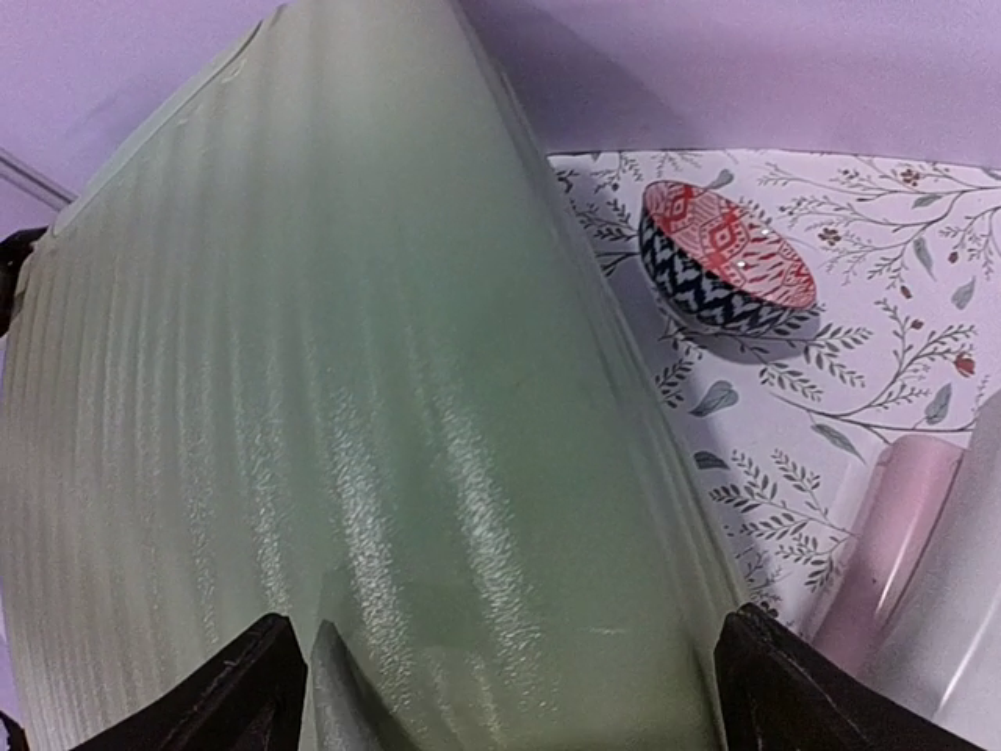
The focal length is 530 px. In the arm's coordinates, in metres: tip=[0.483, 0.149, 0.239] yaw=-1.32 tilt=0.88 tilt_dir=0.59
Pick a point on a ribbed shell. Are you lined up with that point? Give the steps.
Ribbed shell: at (362, 440)
Spot straight below the gripper: (510, 645)
Gap right in the picture ≈ -0.028 m
Gap up in the picture ≈ 0.042 m
Picture right, in the arm's axes = (cos(yaw), sin(yaw)) = (cos(-1.32), sin(-1.32)) = (0.248, -0.969)
Picture up, in the arm's axes = (-sin(yaw), cos(yaw)) = (0.969, 0.248)
Move = gap right · picture right + gap up · picture up = -0.028 · (0.248, -0.969) + 0.042 · (0.969, 0.248) = (0.034, 0.038) m
Goal = tip + move = (0.483, 0.149) + (0.034, 0.038) = (0.517, 0.187) m
Distance to move = √(0.034² + 0.038²) = 0.051 m
Lined up (within 0.02 m)? 0.051 ≥ 0.02, so no
